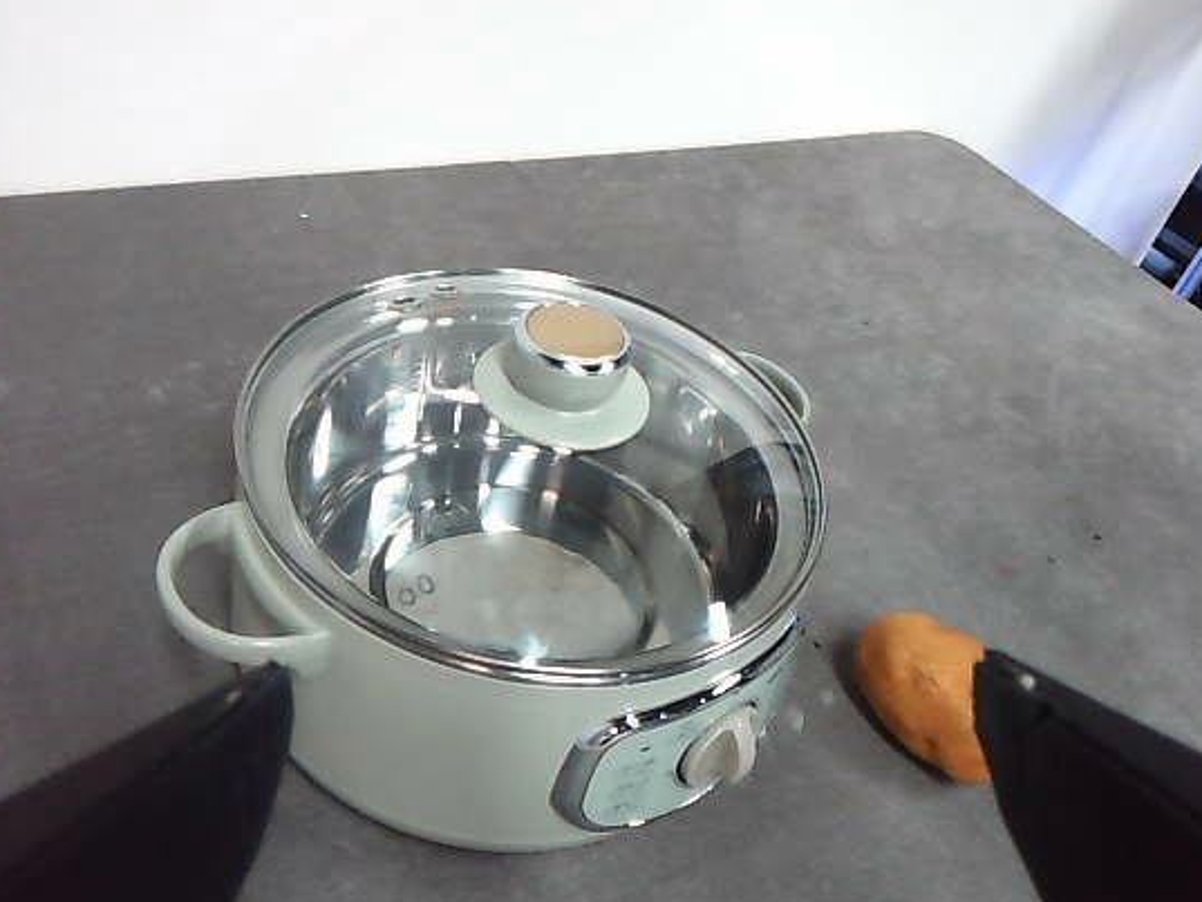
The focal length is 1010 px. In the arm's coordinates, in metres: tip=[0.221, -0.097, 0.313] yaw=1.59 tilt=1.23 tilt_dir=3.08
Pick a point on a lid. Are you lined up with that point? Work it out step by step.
Lid: at (531, 471)
Where the gripper would land, going straight down: below the picture
Gap right in the picture ≈ -0.004 m
Gap up in the picture ≈ 0.322 m
Picture right, in the arm's axes = (cos(yaw), sin(yaw)) = (cos(1.59), sin(1.59)) = (-0.019, 1.000)
Picture up, in the arm's axes = (-sin(yaw), cos(yaw)) = (-1.000, -0.019)
Move = gap right * picture right + gap up * picture up = -0.004 * (-0.019, 1.000) + 0.322 * (-1.000, -0.019) = (-0.322, -0.010) m
Goal = tip + move = (0.221, -0.097) + (-0.322, -0.010) = (-0.101, -0.107) m
Distance to move = sqrt((-0.322)^2 + (-0.010)^2) = 0.322 m
Lined up (within 0.02 m)? 0.322 >= 0.02, so no
